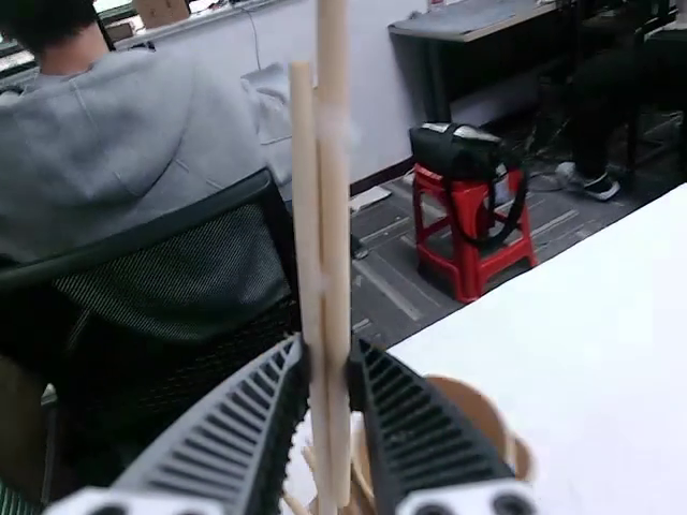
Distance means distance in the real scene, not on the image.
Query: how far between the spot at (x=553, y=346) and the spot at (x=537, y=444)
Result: roughly 0.10 m
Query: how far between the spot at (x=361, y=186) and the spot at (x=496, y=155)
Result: roughly 0.94 m
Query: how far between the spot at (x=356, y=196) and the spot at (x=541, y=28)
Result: roughly 1.03 m
